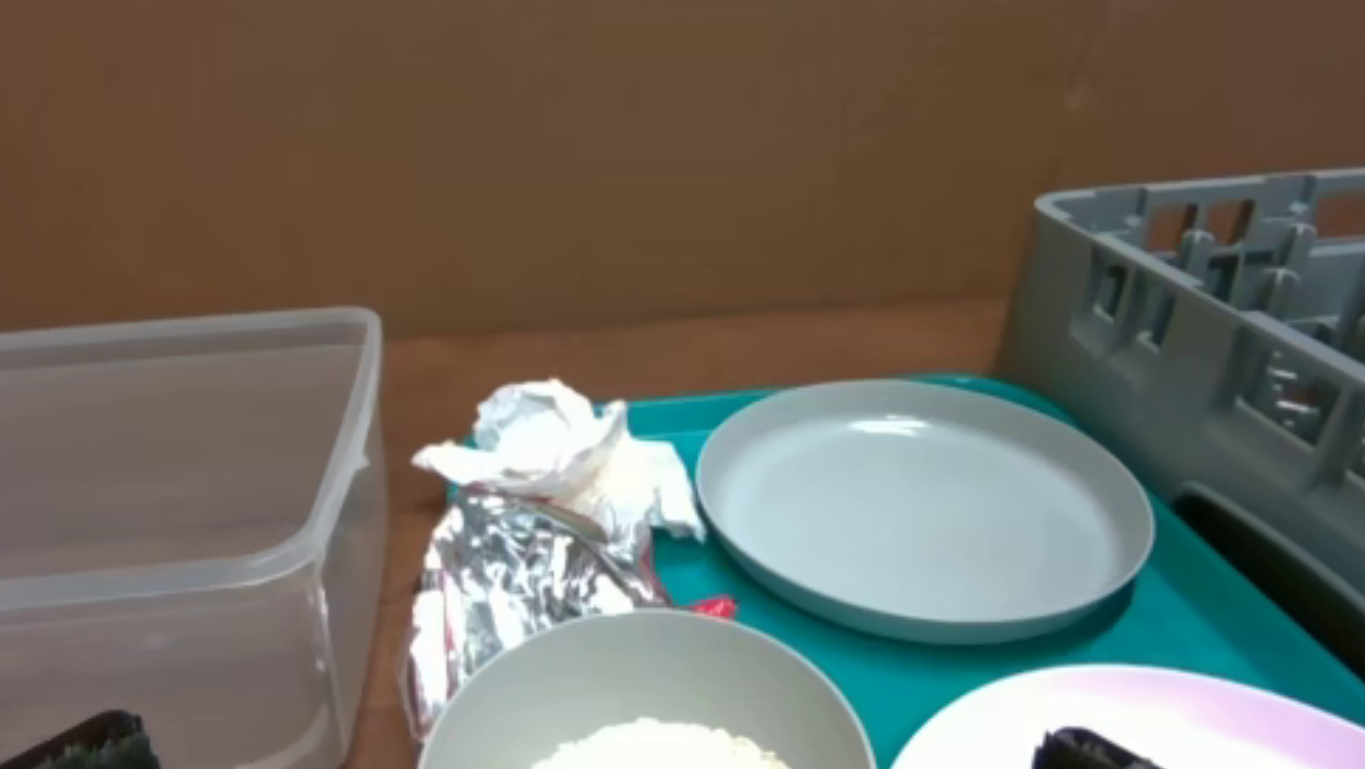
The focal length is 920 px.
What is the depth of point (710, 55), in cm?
54.8
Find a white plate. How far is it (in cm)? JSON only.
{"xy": [922, 507], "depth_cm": 41.4}
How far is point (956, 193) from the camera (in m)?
0.596
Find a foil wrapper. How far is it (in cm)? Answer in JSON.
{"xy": [527, 572], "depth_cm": 32.4}
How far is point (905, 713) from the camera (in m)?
0.313
